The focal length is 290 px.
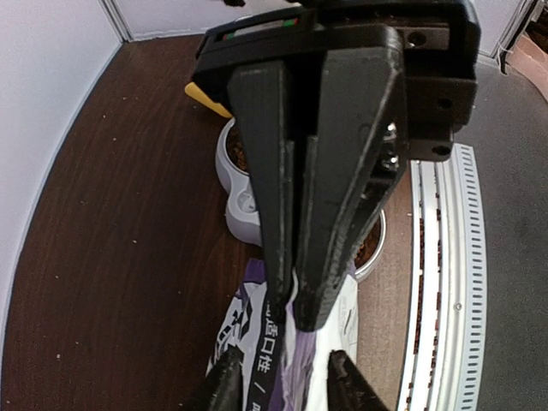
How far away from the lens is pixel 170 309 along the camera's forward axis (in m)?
0.370

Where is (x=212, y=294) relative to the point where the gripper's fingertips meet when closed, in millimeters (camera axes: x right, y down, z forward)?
(-94, 55, 282)

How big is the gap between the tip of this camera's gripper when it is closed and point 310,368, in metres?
0.017

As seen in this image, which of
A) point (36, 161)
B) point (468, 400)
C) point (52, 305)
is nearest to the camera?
point (468, 400)

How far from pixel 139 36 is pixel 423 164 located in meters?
0.780

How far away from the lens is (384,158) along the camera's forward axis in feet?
0.315

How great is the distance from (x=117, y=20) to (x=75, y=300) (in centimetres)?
71.3

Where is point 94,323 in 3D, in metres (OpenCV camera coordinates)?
(-0.291, 0.170, 0.364)

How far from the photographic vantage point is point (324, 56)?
0.070 m

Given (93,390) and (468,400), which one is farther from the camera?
(93,390)

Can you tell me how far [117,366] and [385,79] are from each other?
0.464m

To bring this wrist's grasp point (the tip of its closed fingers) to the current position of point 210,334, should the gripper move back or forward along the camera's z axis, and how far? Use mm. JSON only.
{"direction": "forward", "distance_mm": 262}

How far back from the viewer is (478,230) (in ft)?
1.249

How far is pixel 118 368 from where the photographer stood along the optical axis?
0.339 metres

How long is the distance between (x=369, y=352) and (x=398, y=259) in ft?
0.440

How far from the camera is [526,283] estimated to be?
341mm

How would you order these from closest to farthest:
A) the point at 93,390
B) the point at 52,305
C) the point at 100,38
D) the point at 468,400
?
1. the point at 468,400
2. the point at 93,390
3. the point at 52,305
4. the point at 100,38

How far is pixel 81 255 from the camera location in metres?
0.405

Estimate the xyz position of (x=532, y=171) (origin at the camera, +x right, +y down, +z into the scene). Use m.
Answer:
(0.488, -0.083, 0.410)

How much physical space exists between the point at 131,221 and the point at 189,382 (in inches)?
10.28

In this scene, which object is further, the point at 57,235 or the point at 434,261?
the point at 57,235

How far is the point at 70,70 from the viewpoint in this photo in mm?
498

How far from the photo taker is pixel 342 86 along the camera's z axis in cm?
6.6

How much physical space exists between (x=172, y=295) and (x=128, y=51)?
632 millimetres

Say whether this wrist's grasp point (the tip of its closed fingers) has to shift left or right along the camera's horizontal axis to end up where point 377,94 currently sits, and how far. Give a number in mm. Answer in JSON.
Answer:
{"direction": "right", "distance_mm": 22}

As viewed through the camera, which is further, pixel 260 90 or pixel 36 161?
pixel 36 161

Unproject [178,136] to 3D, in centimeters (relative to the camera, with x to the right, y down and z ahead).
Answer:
(-18.1, -13.7, 47.4)
